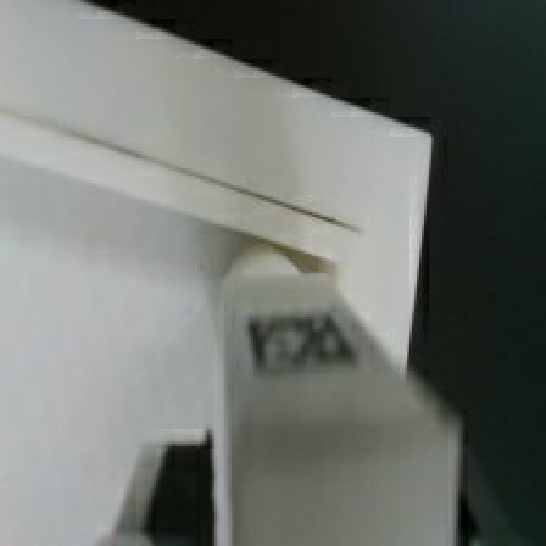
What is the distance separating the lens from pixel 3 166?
12.9cm

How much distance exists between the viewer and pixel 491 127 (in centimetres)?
15.7

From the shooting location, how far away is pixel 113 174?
0.370 ft

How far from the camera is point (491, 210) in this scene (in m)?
0.160

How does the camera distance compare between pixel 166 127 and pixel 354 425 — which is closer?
pixel 354 425

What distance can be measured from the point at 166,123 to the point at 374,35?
81 mm

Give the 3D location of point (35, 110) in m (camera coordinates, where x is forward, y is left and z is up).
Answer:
(0.109, 0.068, 0.025)

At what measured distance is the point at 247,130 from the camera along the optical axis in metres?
0.117

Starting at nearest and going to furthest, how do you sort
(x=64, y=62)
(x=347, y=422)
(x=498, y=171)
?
(x=347, y=422) < (x=64, y=62) < (x=498, y=171)

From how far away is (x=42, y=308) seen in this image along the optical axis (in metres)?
0.134

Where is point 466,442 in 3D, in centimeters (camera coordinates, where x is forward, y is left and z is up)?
(16.7, -8.2, -4.2)

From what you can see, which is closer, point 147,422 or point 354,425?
point 354,425

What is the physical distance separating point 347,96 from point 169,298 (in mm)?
79

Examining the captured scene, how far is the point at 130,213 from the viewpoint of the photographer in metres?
0.136

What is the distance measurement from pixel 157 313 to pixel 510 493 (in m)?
0.159

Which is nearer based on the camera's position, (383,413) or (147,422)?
(383,413)

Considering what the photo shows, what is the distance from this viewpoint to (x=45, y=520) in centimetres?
14.0

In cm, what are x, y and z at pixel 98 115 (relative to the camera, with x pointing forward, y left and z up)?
(11.0, 5.1, 2.5)

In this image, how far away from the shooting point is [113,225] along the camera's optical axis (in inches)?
5.35

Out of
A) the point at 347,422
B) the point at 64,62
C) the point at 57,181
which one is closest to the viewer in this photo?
the point at 347,422

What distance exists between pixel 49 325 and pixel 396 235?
120 millimetres

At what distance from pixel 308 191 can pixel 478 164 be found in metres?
0.082

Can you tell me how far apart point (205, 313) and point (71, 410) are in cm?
5.1
